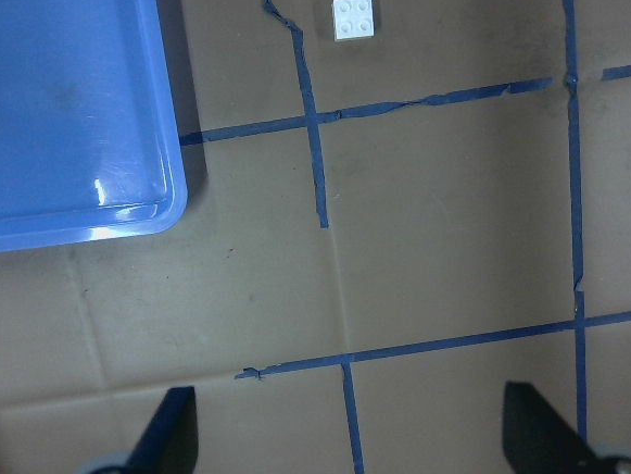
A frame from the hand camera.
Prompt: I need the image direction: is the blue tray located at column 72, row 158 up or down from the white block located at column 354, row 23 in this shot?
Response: down

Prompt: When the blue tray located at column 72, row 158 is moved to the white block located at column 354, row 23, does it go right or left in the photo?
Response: right

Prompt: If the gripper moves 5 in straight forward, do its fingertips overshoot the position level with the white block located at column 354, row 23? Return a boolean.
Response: false

